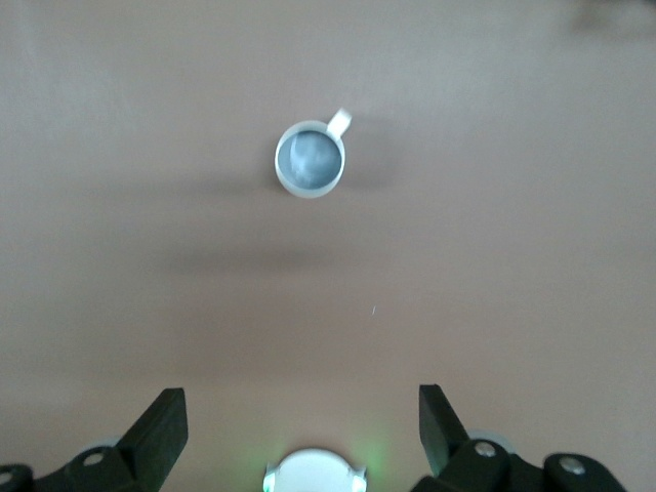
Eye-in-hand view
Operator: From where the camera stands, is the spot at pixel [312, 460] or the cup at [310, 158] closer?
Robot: The cup at [310, 158] is closer to the camera.
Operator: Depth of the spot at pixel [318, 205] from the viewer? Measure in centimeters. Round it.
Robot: I'd say 58 centimeters.
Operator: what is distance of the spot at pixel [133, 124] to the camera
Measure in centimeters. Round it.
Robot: I'd say 56 centimeters.
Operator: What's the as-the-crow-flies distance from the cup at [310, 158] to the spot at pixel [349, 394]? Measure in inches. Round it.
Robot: Around 16 inches, point to point.
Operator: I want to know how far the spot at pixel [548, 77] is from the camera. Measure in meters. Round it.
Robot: Depth: 0.51 meters.
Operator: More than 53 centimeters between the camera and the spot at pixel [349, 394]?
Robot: Yes.
